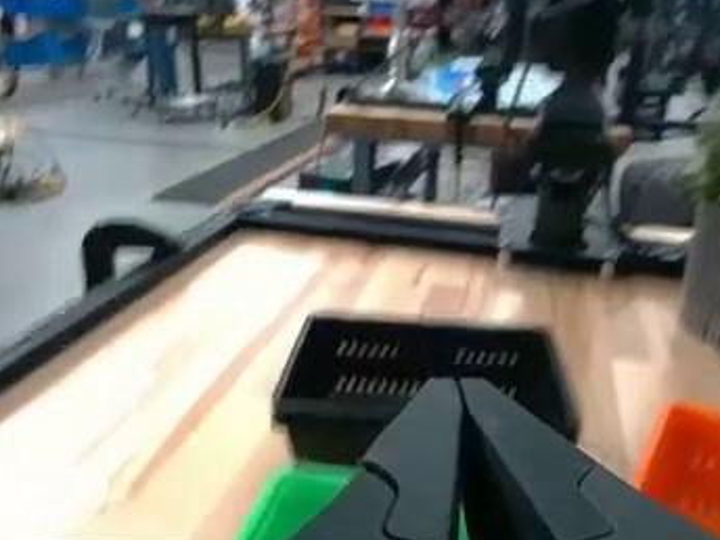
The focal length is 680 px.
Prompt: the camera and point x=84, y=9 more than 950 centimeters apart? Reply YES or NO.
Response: NO

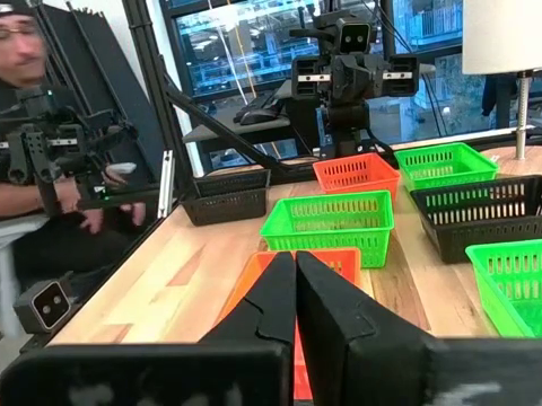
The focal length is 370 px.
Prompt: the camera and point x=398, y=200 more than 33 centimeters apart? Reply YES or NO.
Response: YES

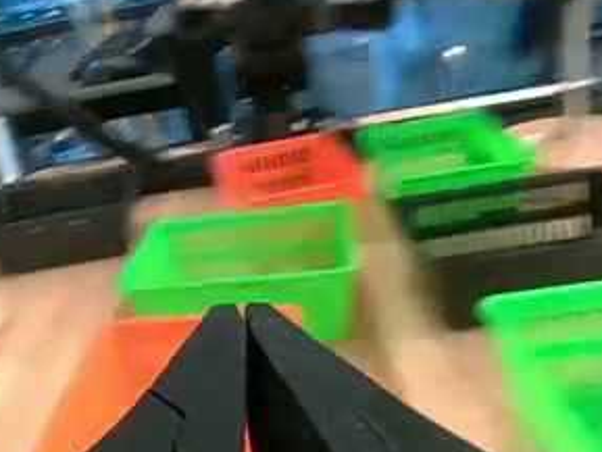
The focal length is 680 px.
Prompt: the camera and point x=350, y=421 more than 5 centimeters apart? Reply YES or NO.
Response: YES

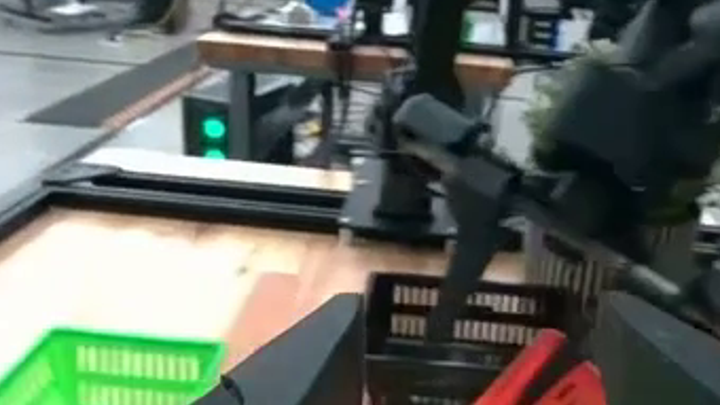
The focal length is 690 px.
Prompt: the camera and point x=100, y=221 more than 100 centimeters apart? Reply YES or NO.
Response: NO

